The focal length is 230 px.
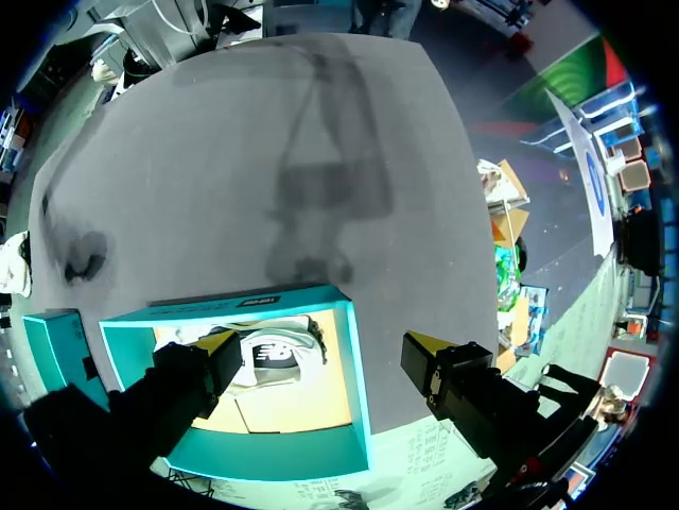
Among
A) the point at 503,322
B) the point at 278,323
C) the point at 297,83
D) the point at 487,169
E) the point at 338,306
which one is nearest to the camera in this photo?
the point at 338,306

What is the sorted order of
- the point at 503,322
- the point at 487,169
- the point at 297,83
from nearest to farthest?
the point at 297,83, the point at 487,169, the point at 503,322

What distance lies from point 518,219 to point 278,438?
1.23 m

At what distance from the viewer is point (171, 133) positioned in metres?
0.33

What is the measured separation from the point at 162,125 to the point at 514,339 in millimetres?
1939

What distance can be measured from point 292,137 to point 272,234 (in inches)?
7.05

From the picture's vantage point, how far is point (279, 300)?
0.28 meters

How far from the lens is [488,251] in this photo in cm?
40.7

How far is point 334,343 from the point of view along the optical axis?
360 mm

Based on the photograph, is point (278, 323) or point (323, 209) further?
point (323, 209)

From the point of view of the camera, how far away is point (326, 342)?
35.9cm

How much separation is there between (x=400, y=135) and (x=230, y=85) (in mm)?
380

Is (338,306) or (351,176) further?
(351,176)

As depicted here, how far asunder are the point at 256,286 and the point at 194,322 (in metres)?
0.15

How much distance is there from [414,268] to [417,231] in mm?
67

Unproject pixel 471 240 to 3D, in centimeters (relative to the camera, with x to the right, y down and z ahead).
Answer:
(28.9, -2.8, 40.1)

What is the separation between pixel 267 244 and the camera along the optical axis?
1.161 ft

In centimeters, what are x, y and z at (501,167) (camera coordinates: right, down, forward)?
(80.7, -41.4, 78.6)

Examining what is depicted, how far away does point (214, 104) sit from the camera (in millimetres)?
343

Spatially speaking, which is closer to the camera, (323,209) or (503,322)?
(323,209)

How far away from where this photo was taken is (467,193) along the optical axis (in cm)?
40.3

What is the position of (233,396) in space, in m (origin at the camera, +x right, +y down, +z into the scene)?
(-0.139, 0.203, 0.251)

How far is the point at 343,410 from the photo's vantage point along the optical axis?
352mm
